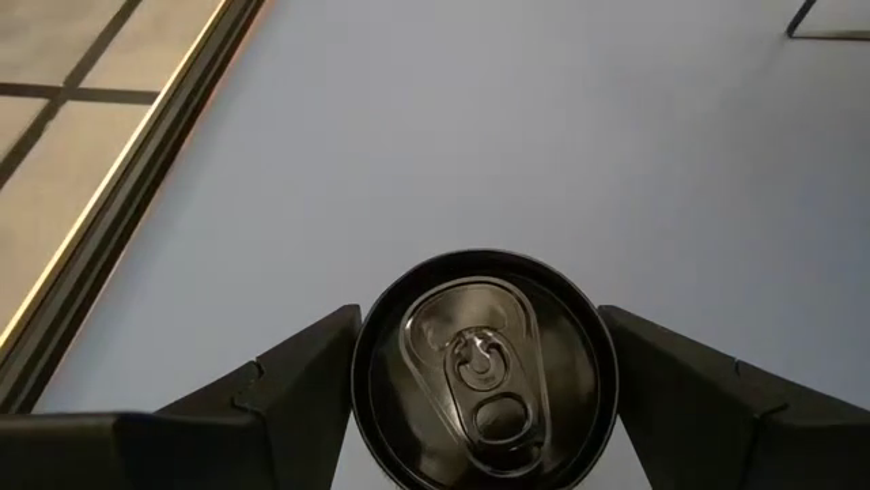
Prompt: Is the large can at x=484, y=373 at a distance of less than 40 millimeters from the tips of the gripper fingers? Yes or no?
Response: yes

